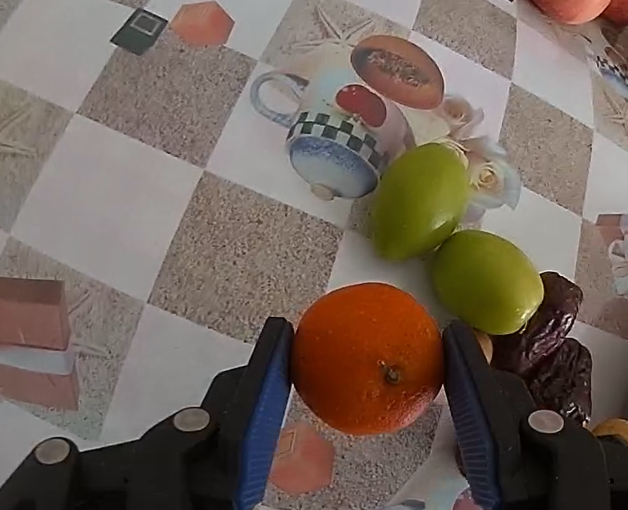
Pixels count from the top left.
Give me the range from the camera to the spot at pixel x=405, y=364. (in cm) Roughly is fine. 11 cm
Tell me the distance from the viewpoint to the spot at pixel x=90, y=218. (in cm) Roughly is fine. 18 cm
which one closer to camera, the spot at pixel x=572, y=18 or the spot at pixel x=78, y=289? The spot at pixel x=78, y=289
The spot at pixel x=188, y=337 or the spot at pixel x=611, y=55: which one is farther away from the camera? The spot at pixel x=611, y=55
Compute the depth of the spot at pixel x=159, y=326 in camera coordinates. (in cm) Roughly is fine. 18 cm
